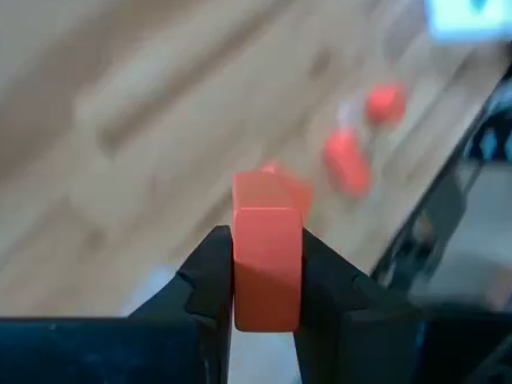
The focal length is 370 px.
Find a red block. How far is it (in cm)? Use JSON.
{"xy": [265, 266], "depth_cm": 8.3}
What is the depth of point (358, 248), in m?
0.438
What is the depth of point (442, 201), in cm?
53.5
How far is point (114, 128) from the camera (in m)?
0.265
